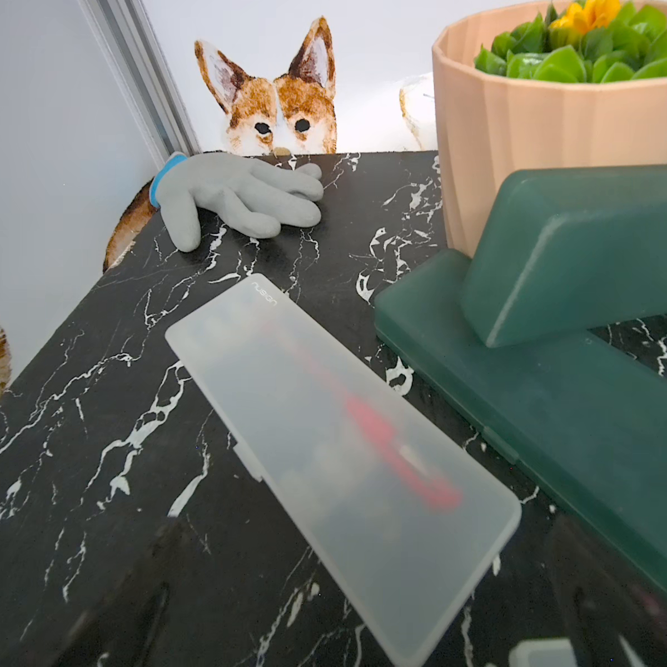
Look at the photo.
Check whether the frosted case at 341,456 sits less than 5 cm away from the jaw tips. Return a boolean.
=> false
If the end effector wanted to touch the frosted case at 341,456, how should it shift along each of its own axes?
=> left 1.3 cm, then down 3.3 cm, then forward 5.9 cm
